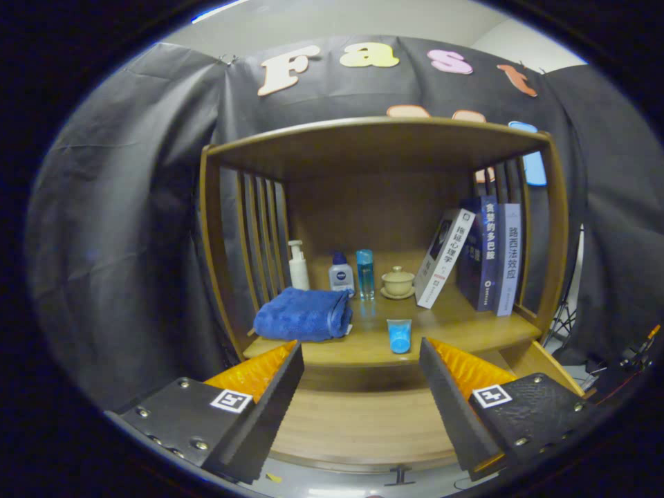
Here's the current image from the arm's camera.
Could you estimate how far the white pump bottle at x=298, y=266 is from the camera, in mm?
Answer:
The depth is 546 millimeters.
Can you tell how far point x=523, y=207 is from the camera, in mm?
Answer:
Close to 307 millimeters.
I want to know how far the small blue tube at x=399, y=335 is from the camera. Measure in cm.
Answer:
Roughly 31.1 centimeters from the viewpoint.
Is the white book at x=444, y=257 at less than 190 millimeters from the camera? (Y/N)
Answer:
N
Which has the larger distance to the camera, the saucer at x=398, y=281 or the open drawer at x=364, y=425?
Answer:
The saucer, I'd say.
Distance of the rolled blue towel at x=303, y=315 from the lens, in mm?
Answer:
373 millimeters, roughly.
